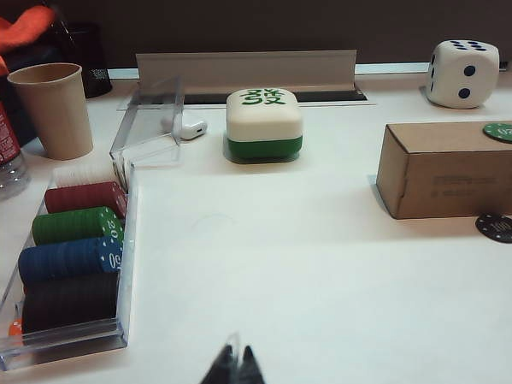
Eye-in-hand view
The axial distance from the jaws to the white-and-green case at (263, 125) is 34.2 cm.
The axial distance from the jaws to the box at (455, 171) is 24.2 cm.
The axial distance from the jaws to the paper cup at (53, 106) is 34.7 cm.
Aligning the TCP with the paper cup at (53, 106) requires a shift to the left.
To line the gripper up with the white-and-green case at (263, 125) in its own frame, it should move 0.5 cm left and 4.6 cm down.
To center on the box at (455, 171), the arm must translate right.
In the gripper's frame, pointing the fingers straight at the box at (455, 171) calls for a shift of 16.1 cm right and 5.6 cm down.
